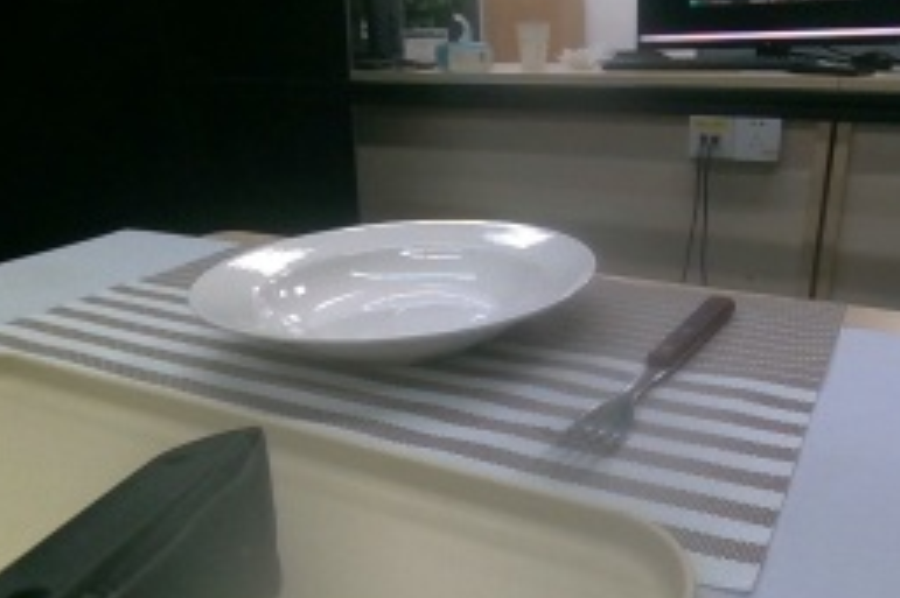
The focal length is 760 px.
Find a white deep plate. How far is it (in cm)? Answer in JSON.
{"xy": [369, 292], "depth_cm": 45.9}
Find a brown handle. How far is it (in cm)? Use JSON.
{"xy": [709, 316], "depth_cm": 40.6}
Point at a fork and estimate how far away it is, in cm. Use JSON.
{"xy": [597, 431], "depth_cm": 31.2}
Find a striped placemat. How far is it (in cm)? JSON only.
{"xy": [478, 407], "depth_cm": 33.4}
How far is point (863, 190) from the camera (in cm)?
139.9
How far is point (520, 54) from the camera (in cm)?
152.5
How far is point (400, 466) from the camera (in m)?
0.271
